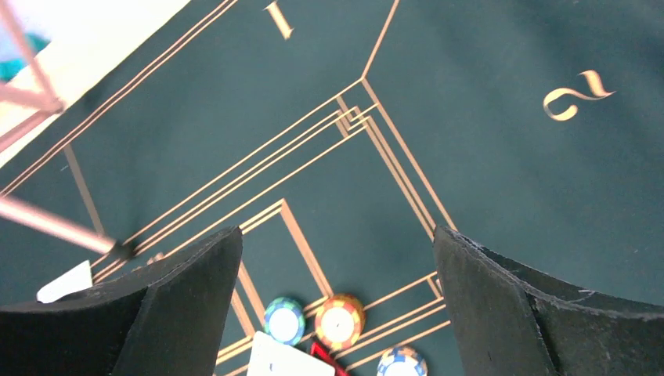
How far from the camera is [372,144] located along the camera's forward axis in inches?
11.77

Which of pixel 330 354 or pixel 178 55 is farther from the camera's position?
pixel 178 55

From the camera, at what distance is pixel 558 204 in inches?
10.02

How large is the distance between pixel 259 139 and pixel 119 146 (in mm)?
179

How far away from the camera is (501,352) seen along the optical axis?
0.087 m

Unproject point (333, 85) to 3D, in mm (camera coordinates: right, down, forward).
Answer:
(-5, -98, 311)

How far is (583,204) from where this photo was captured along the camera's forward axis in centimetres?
25.0

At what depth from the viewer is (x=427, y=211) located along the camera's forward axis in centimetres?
28.3

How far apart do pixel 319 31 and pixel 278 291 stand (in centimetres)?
24.7

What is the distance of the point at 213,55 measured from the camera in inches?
13.75

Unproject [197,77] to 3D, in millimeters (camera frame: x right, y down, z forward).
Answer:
(-147, -121, 354)

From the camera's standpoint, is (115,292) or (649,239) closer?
(115,292)

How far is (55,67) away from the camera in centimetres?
41.7

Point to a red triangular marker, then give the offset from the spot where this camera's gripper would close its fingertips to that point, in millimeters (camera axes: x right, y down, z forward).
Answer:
(322, 352), offset (-12, 115, 152)

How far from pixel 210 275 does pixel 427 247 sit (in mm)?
208

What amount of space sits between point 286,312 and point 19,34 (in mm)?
408

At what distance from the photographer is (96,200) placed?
39.0 cm

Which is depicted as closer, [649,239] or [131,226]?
[649,239]
